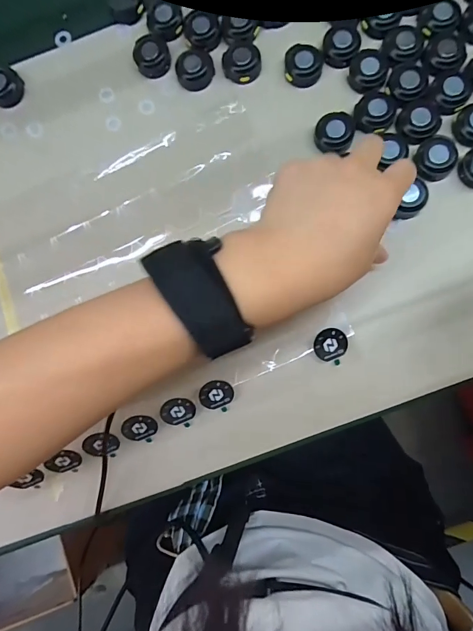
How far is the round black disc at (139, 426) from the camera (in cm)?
26.7
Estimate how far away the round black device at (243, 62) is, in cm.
30.2
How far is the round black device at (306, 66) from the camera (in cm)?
29.7
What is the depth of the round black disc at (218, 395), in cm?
26.8
